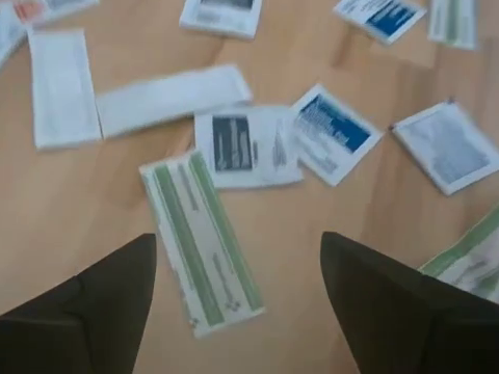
1. The green-striped strip seen at (203,255), left or right of the fingertips, and how much? In centimetres, please. Return JSON. Use signs: + is right.
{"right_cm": -1.3}
2. how far in front of the tool tip is the green-striped strip seen at (203,255), along the approach
In centimetres, please. Return JSON.
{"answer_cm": 4.3}
3. On the wrist camera, does the arm need to shift up or down to be pointed dead at the green-striped strip seen at (203,255)? Return JSON.
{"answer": "down"}
